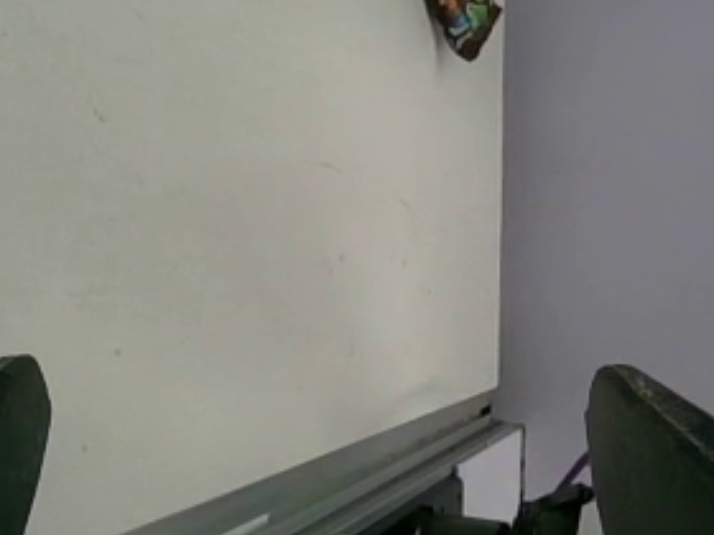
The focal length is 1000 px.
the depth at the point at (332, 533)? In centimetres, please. 54.8 centimetres.
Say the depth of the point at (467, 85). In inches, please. 29.8 inches.
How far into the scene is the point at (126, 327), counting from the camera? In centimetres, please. 37.6 centimetres.
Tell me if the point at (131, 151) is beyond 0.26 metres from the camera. Yes.
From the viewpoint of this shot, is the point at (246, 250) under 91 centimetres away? Yes.
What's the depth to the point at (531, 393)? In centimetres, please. 90.9 centimetres.
